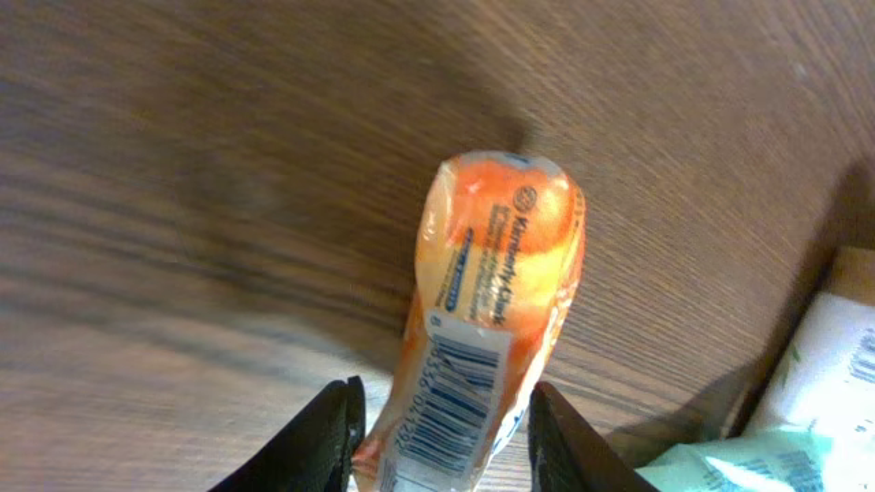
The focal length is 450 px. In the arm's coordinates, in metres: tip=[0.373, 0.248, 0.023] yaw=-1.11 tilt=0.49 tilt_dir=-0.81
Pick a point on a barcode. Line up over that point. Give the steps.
Barcode: pixel (451, 402)
Going straight down, the gripper lands at: (432, 407)
Offset right in the image ~ 0.003 m
Offset up in the image ~ 0.002 m
Image right, in the arm's axes = (cos(yaw), sin(yaw)) = (cos(-1.11), sin(-1.11)) = (0.445, -0.896)
Image up, in the arm's axes = (-sin(yaw), cos(yaw)) = (0.896, 0.445)
Move = offset right * image right + offset up * image up = 0.003 * (0.445, -0.896) + 0.002 * (0.896, 0.445) = (0.003, -0.002) m
New position = tip + move = (0.373, 0.248) + (0.003, -0.002) = (0.376, 0.246) m
Distance to move = sqrt(0.003**2 + (-0.002)**2) = 0.004 m
Lined up before the move (within 0.02 m)? 0.004 < 0.02, so yes
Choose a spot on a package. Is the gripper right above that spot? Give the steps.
Package: pixel (499, 241)
Going straight down, the gripper lands at: (432, 407)
Offset right in the image ~ 0.012 m
Offset up in the image ~ 0.037 m
Image right, in the arm's axes = (cos(yaw), sin(yaw)) = (cos(-1.11), sin(-1.11)) = (0.445, -0.896)
Image up, in the arm's axes = (-sin(yaw), cos(yaw)) = (0.896, 0.445)
Move = offset right * image right + offset up * image up = 0.012 * (0.445, -0.896) + 0.037 * (0.896, 0.445) = (0.038, 0.006) m
New position = tip + move = (0.373, 0.248) + (0.038, 0.006) = (0.411, 0.254) m
Distance to move = sqrt(0.038**2 + 0.006**2) = 0.038 m
Lined up (within 0.02 m)? 0.038 >= 0.02, so no
